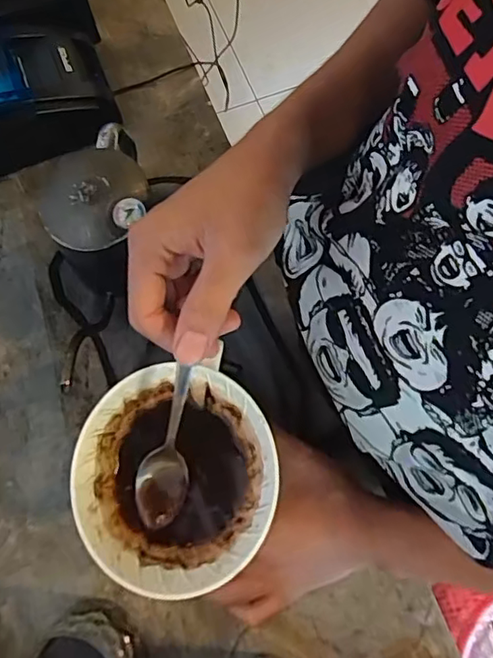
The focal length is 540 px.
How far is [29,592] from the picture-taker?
0.49m

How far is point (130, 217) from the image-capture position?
0.41 metres

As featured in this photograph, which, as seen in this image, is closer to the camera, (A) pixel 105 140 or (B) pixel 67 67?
(A) pixel 105 140

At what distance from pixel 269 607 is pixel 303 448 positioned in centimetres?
11.3

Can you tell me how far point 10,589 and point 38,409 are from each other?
0.431 feet

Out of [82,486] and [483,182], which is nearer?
[483,182]

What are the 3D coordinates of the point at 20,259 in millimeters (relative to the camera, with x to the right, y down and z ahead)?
(-231, -75, 541)

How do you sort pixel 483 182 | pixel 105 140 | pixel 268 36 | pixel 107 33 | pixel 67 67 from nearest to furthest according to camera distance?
pixel 483 182
pixel 105 140
pixel 67 67
pixel 107 33
pixel 268 36

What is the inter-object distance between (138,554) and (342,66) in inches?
12.29

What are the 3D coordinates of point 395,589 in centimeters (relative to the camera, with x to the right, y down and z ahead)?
(11.5, 19.0, 50.9)

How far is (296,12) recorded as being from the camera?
1808 mm

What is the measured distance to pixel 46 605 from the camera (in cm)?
49.2

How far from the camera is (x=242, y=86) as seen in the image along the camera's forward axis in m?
1.53

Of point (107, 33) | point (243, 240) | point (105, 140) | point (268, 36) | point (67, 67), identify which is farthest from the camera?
point (268, 36)

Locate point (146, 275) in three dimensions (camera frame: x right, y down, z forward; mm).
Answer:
(-54, -31, 288)

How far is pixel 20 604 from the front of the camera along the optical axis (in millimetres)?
493

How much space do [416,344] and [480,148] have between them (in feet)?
0.36

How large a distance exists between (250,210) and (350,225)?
0.07 meters

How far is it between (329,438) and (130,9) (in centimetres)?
53.5

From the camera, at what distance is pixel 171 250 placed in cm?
28.5

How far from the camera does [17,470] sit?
51.0 centimetres

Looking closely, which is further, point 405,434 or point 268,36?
point 268,36

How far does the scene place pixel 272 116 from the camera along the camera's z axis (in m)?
0.30
